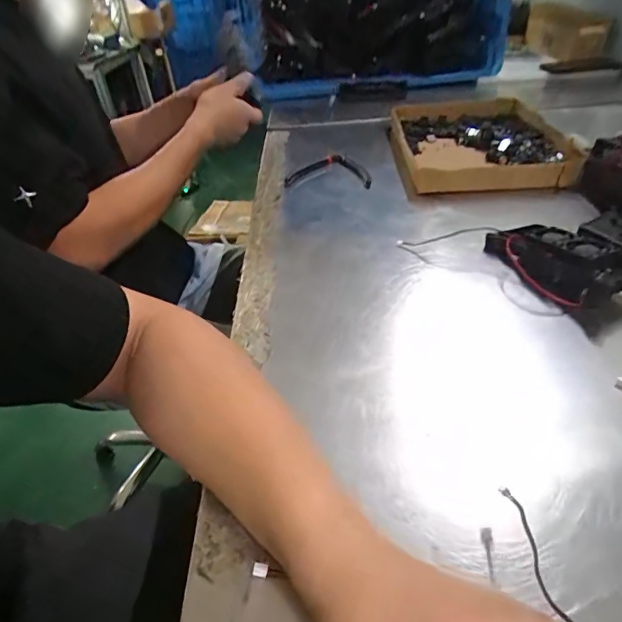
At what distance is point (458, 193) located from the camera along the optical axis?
630mm

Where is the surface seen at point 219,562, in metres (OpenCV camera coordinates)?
(-0.056, 0.153, 0.272)

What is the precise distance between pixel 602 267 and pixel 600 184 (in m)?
0.23

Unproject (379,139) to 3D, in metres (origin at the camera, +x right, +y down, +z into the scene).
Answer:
(0.123, -0.306, 0.797)

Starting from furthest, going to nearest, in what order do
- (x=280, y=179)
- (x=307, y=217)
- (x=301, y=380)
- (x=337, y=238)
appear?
(x=280, y=179)
(x=307, y=217)
(x=337, y=238)
(x=301, y=380)

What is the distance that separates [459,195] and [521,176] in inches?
3.17

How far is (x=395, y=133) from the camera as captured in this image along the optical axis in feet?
2.72

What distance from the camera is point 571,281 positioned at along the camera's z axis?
0.43 m

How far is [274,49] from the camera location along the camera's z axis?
118.9cm

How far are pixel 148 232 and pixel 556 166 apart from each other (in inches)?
29.17

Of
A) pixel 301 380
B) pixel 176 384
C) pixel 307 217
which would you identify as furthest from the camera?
pixel 307 217

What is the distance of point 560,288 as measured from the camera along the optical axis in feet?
1.43

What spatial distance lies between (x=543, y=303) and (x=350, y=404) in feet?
0.75

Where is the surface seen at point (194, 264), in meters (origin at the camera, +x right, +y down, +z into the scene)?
(-0.241, -0.095, 0.923)

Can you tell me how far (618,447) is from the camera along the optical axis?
346mm

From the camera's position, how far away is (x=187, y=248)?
92.9 cm

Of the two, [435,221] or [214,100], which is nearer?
[435,221]

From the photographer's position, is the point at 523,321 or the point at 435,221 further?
the point at 435,221

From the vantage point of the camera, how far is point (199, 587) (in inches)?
10.32

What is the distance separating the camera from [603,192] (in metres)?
0.58

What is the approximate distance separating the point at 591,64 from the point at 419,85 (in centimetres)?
43.4

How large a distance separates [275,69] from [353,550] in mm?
1295
